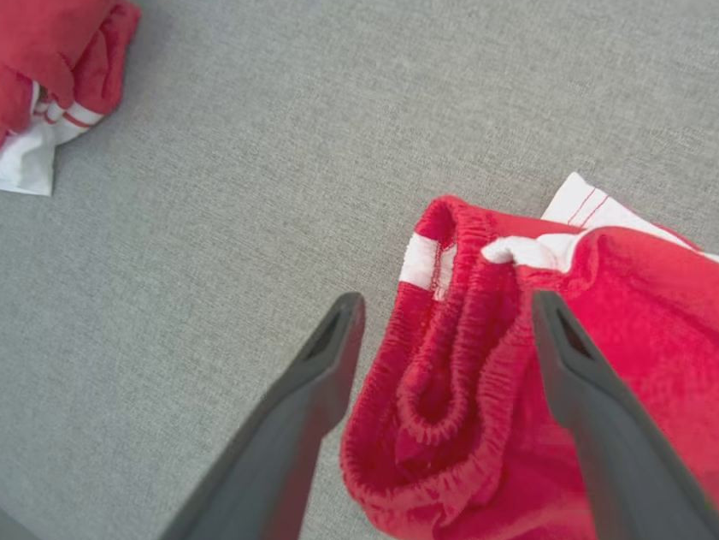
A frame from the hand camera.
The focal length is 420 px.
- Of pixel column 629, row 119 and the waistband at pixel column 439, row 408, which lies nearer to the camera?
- the waistband at pixel column 439, row 408
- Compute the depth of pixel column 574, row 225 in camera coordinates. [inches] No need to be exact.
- 7 inches
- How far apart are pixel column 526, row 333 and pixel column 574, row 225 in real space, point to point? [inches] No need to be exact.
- 3 inches
